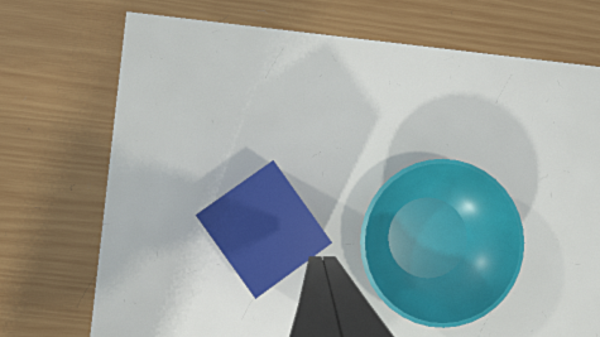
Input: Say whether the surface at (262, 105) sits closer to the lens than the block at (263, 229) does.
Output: no
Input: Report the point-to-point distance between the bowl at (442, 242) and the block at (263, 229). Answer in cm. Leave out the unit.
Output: 14
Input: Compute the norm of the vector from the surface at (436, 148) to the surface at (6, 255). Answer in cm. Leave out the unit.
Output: 31
